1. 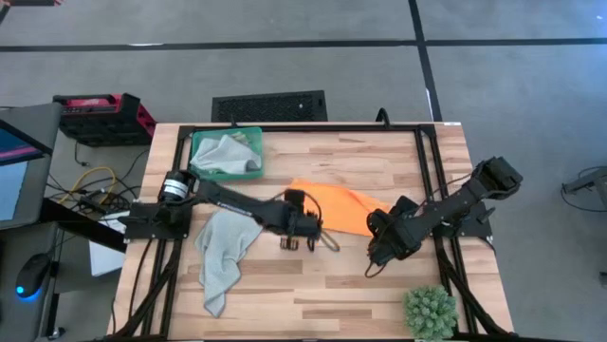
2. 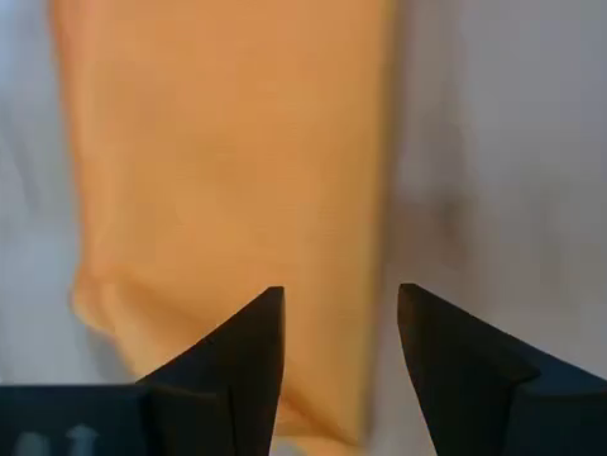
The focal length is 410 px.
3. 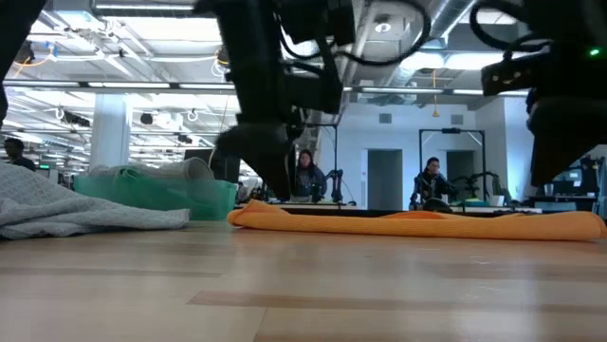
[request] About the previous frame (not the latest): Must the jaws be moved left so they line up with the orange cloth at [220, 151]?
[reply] yes
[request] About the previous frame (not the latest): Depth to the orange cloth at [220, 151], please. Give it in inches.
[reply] Looks like 6.6 inches.
